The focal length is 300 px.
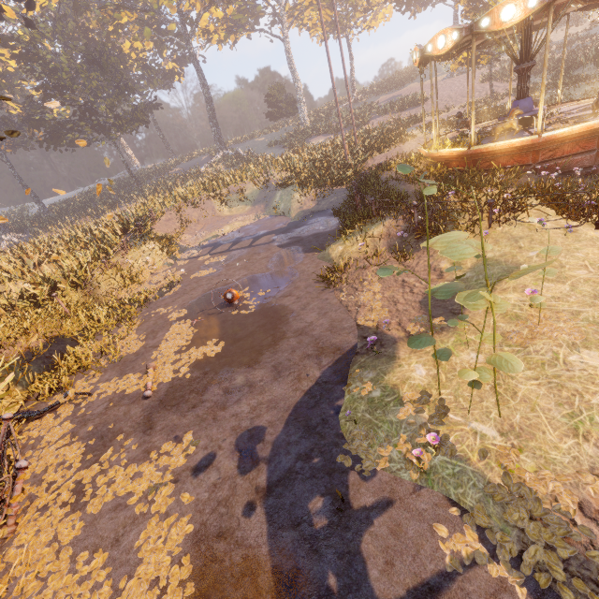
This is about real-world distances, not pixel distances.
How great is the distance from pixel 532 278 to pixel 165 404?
25.4ft

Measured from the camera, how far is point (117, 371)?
26.1 feet

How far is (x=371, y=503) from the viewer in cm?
368

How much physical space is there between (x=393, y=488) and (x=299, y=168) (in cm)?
2001

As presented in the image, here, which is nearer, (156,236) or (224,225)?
(156,236)

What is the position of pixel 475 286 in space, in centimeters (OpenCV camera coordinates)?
(364, -26, 618)

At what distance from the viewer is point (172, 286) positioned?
12383mm

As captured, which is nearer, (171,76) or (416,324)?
(416,324)

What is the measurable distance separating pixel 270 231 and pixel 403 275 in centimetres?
954

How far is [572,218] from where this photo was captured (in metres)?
6.64

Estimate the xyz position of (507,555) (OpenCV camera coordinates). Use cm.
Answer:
(205, 252, 295)

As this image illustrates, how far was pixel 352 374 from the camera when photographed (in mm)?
5488

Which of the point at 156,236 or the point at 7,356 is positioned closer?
the point at 7,356

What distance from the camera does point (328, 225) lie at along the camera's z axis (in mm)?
13992

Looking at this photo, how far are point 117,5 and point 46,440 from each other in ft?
147

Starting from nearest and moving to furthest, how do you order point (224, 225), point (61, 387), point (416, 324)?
point (416, 324) → point (61, 387) → point (224, 225)

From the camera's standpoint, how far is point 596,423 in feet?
11.1

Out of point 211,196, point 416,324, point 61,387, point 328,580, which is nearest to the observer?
point 328,580

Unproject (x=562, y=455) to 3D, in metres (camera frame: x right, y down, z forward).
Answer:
(2.88, 1.71, 3.28)

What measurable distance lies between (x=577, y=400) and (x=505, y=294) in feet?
7.89

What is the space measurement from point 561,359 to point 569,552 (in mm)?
2380

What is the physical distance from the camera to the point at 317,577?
321 cm

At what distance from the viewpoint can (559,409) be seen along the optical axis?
3682mm
